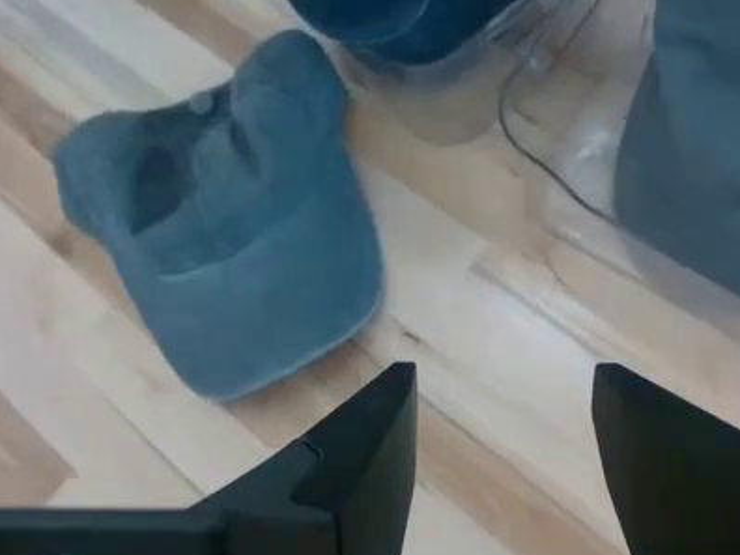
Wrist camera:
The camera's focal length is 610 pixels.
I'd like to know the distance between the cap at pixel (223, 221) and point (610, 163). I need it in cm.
Close to 23.1cm.
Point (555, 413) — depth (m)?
The depth is 0.332m.
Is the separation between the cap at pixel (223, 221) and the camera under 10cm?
no
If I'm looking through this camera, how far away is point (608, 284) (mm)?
Around 343mm.
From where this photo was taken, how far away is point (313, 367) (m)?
The camera is 0.376m from point (313, 367).
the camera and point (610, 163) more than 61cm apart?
no
